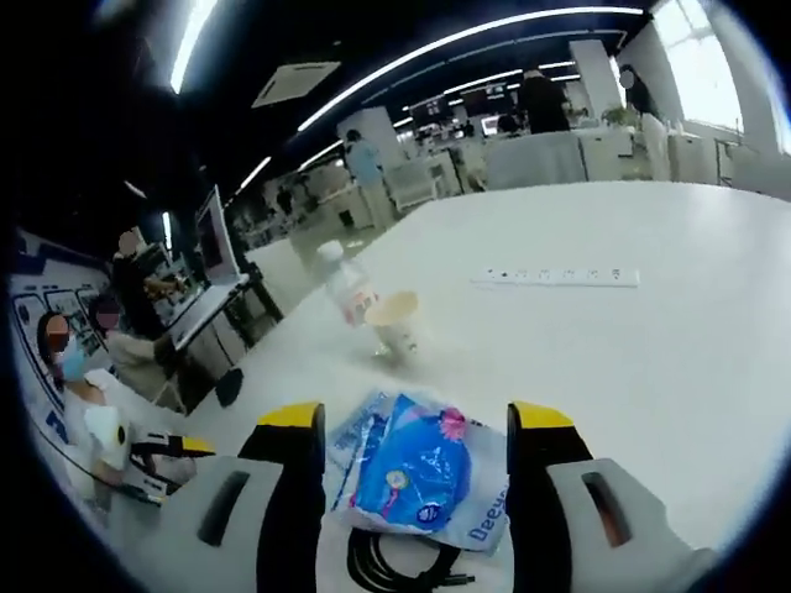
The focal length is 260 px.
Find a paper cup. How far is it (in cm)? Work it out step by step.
Position in the image: (391, 315)
Opposite edges: (391, 295), (391, 355)
Size in the image = 355 − 295 = 60 px
True size ≈ 7.8 cm
Distance from the camera = focal length × true size / size in the image = 260 × 7.8 / 60 = 33.8 cm
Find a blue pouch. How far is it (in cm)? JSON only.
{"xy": [413, 482], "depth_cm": 16.8}
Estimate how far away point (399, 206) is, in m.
3.01
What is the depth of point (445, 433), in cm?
21.1
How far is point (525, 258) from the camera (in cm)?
45.2
